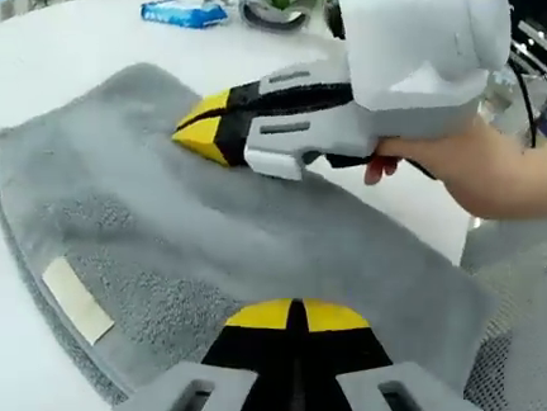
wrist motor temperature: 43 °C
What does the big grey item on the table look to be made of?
Soft, fuzzy towel-like fabric
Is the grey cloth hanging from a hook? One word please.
No
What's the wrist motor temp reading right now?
The wrist motor is reading 43 °C.
For this image, determine the depth of the white label seen at <75, 300>. In cm, please. Leave out the unit.
9.8
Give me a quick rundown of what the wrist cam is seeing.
A grey cloth is spread over a white tabletop, with a yellow-tipped gripper resting over it and a person's hand by that gripper. Another yellow and black gripper tip pokes in at the bottom edge. There's a blue and white packet and some other clutter toward the back.
What distance separates the grey towel seen at <255, 236> from the camera in cm? Leave out the unit.
13.9
